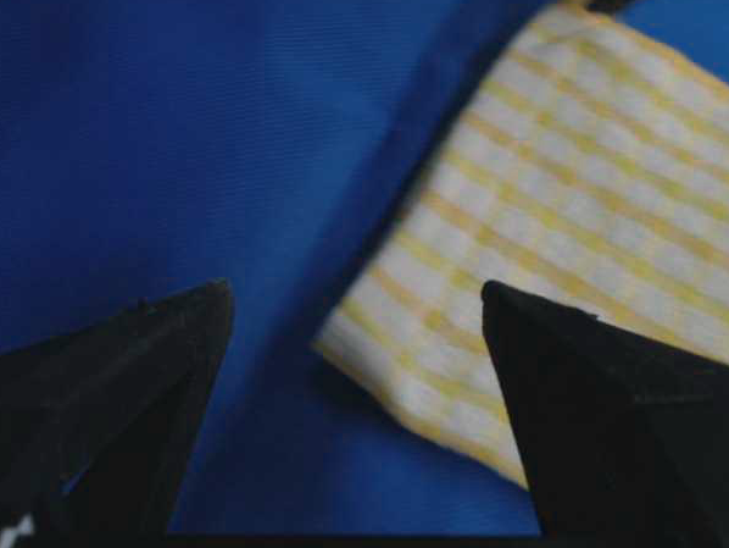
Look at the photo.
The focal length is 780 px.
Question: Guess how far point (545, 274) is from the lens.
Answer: about 21.0 centimeters

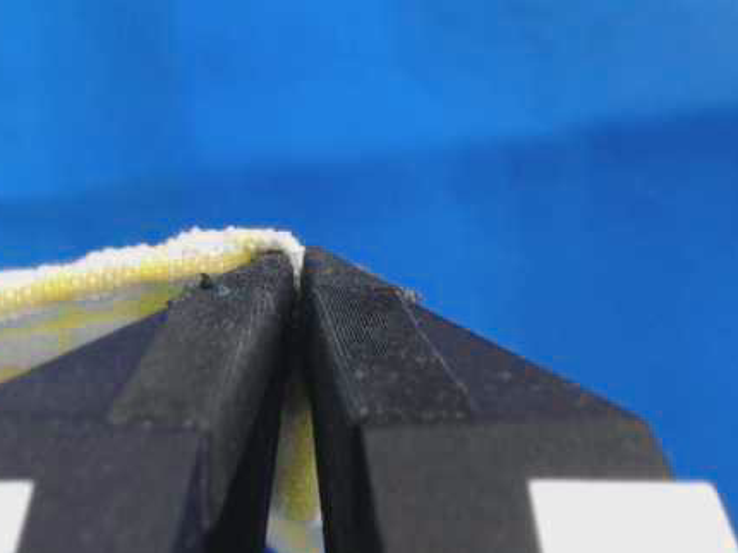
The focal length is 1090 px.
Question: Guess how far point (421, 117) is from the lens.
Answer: about 32.4 centimeters

